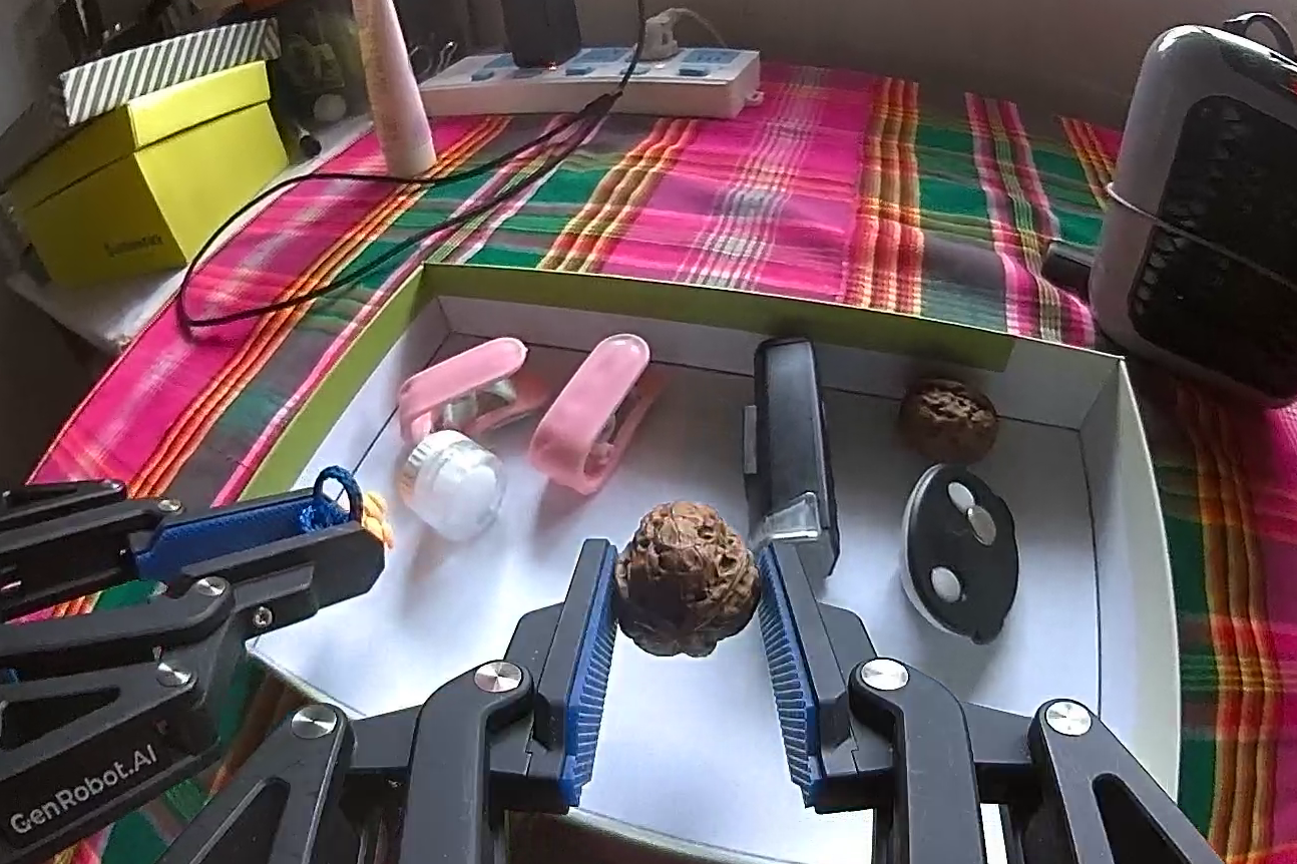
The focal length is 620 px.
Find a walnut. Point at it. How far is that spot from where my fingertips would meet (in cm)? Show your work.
Where the fingertips would meet: pixel (686, 573), depth ≈ 12.9 cm
Walnut: pixel (684, 579), depth ≈ 10.5 cm
Forward = object depth − fingertip depth = 10.5 − 12.9 = -2.4 cm
Right of the fingertips ≈ -0.1 cm
Down from the fingertips ≈ -0.6 cm
Straight-line distance = √(forward² + right² + down²) = √((-2.4)² + (-0.1)² + (-0.6)²) = 2.5 cm
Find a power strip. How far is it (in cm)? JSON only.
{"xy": [700, 81], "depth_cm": 34.2}
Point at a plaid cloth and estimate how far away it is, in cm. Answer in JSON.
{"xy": [889, 176], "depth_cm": 29.7}
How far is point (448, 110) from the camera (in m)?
0.410
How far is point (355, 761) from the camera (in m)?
0.063
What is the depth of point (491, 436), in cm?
19.6
